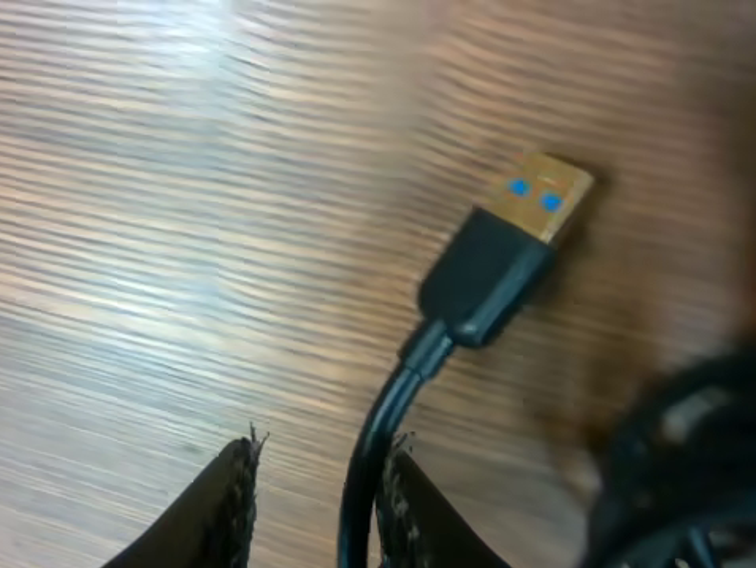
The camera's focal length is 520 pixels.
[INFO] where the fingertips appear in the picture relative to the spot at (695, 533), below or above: above
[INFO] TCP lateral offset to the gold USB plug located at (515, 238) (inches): 1.3 right
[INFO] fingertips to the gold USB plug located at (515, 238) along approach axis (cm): 1.0
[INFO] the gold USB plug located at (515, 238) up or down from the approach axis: up
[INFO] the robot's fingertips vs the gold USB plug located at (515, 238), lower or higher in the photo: lower
